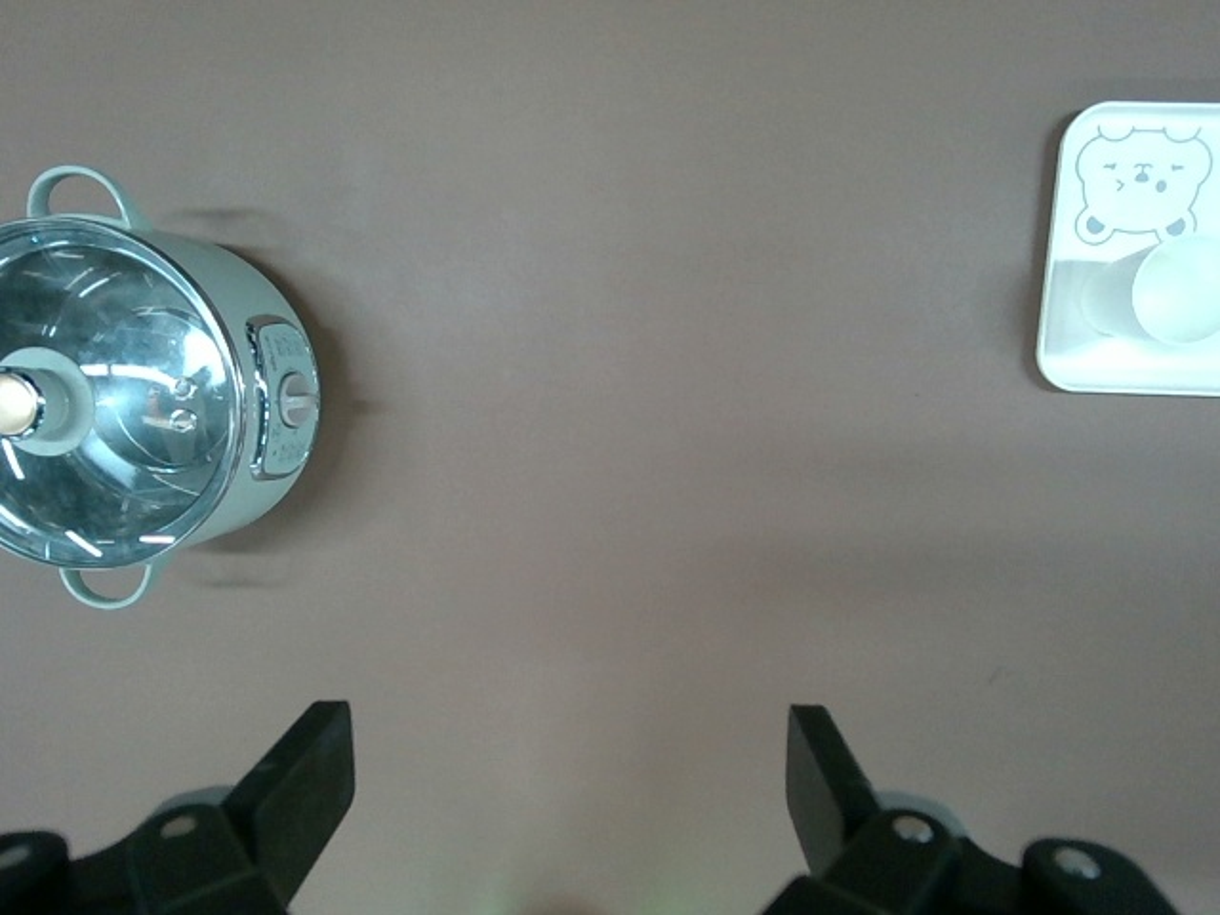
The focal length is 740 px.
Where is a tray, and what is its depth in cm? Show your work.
Position in the image: (1125, 361)
Opposite edges: (1127, 393), (1133, 102)
Span in pixels = √((1133 − 1127)² + (393 − 102)²) = 291 px
Actual span ≈ 22.4 cm
Depth = focal length × actual span ÷ span in pixels = 740 × 22.4 ÷ 291 = 57.0 cm
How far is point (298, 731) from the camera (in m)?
0.136
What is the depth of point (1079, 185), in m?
0.576
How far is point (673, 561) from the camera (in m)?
0.639
